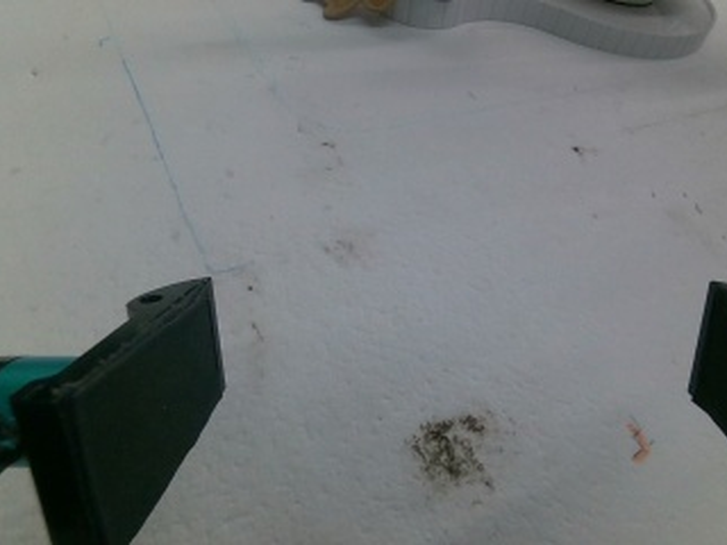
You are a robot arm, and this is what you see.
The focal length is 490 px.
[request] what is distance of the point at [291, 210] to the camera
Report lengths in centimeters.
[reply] 17.9 cm
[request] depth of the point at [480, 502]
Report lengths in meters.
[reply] 0.123 m
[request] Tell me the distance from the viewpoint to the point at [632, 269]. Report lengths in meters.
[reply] 0.179 m
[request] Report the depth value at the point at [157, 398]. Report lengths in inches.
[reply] 3.0 in
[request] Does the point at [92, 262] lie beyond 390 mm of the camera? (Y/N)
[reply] N
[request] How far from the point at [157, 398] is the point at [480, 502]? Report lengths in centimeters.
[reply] 8.6 cm
